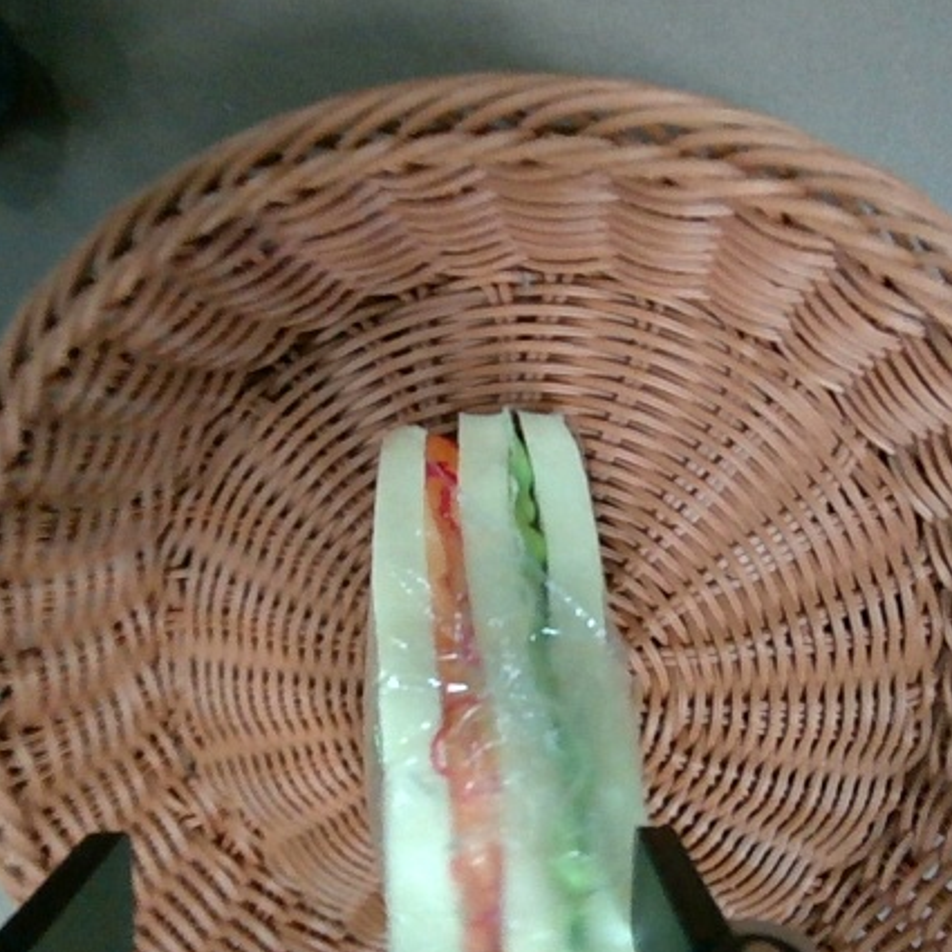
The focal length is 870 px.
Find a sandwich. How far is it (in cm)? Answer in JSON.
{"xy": [507, 791], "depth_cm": 16.6}
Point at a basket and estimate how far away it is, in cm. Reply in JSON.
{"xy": [899, 594], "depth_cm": 22.0}
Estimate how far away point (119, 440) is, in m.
0.218
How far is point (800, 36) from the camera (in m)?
0.200
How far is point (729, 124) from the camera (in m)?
0.159
